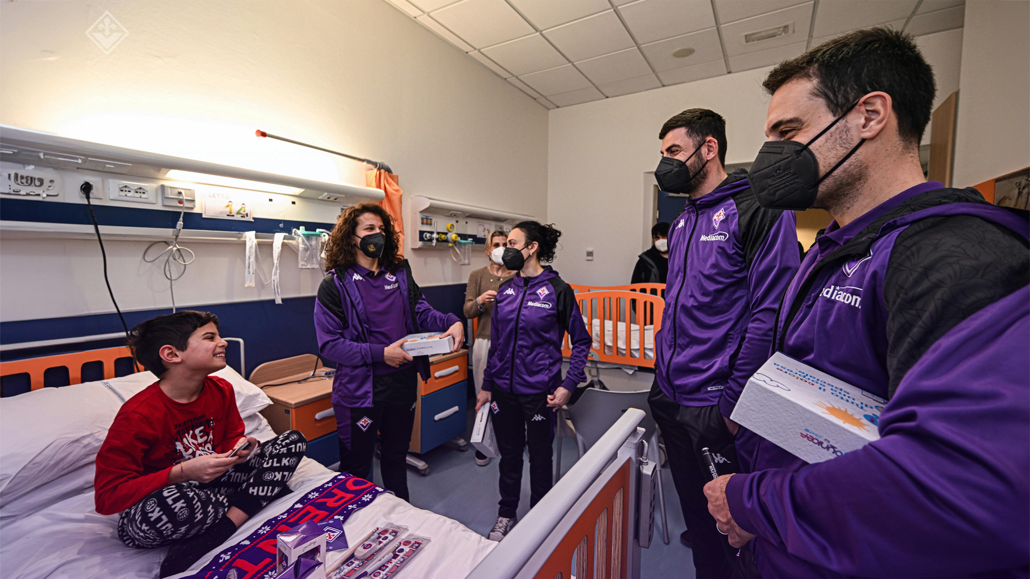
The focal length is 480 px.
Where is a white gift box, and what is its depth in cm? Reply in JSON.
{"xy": [807, 410], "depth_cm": 58.8}
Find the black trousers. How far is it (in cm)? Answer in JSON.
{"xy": [212, 497], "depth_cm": 115.9}
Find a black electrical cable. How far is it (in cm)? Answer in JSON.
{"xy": [103, 254], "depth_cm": 148.9}
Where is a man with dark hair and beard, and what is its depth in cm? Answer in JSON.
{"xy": [711, 314], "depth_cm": 116.2}
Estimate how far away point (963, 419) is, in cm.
47.5
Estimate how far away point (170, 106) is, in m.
1.638
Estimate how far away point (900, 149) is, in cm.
66.6
